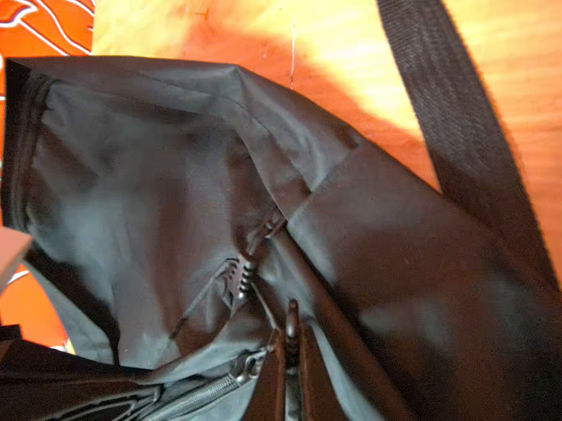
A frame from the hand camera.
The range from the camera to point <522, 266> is 80 mm.
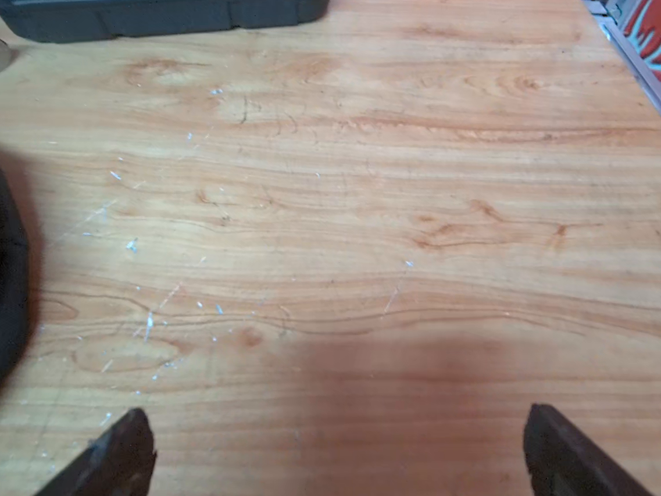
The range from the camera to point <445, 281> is 195 mm.
